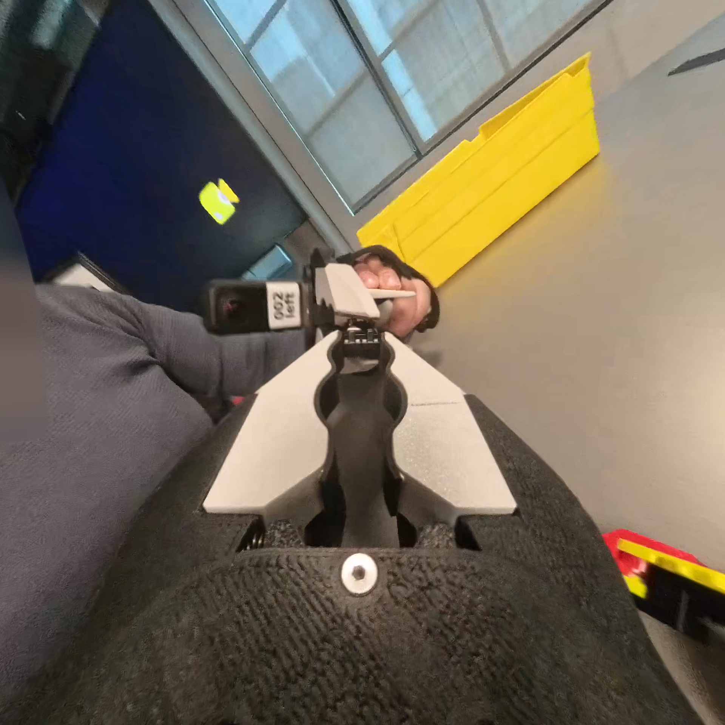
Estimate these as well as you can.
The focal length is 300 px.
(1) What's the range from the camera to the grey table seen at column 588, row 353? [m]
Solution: 0.18m.
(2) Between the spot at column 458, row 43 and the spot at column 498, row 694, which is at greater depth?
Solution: The spot at column 458, row 43.
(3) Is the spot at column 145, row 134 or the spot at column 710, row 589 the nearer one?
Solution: The spot at column 710, row 589.
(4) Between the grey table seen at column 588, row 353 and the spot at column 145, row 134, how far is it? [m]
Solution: 1.79m.
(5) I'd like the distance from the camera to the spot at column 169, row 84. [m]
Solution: 1.19m.
